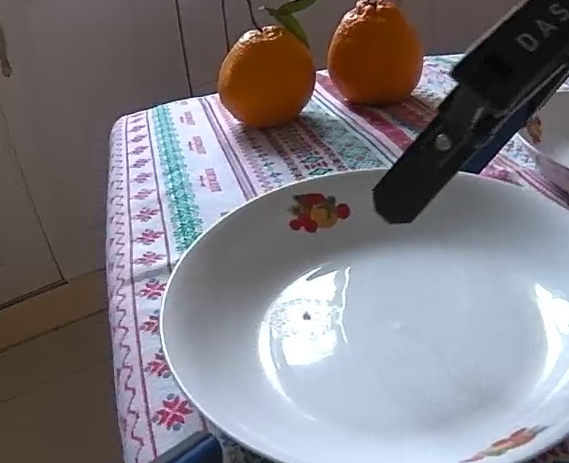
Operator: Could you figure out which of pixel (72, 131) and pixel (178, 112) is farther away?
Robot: pixel (72, 131)
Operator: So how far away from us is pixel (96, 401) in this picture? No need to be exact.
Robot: approximately 973mm
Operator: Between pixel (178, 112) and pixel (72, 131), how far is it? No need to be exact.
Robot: approximately 595mm
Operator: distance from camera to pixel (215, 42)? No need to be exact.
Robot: approximately 1013mm
